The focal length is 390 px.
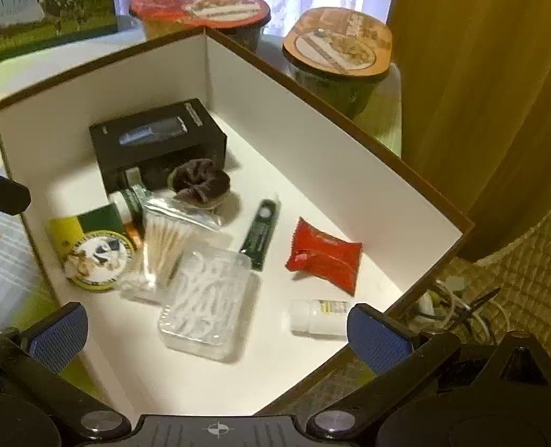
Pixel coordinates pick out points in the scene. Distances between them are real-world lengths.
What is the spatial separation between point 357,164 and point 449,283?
1.592ft

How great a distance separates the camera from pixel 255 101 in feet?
1.298

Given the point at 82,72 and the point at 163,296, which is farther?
the point at 82,72

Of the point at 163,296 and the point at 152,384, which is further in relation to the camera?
the point at 163,296

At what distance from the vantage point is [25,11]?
48.9 centimetres

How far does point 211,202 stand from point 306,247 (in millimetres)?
93

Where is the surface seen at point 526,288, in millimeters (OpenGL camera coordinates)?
(505, -129, -677)

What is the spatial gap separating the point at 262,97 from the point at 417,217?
0.192m

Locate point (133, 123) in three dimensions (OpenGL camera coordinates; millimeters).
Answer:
(-145, 104, -388)

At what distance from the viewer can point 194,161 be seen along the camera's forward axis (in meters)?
0.379

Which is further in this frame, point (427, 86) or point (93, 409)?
point (427, 86)

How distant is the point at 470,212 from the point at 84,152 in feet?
2.550

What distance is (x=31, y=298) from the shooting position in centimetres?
30.8

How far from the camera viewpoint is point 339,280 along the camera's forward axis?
1.121 ft

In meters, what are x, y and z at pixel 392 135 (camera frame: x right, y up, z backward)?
(0.152, 0.111, -0.491)

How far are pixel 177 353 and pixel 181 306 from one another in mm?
39

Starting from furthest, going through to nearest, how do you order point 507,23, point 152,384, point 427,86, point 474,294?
point 474,294 → point 427,86 → point 507,23 → point 152,384

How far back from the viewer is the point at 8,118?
12.17 inches

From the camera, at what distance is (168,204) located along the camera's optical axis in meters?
0.349

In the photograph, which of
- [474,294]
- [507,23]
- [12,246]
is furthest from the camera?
[474,294]

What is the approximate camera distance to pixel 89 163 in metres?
0.408

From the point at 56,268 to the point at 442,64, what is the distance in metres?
0.629

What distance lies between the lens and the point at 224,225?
1.245ft
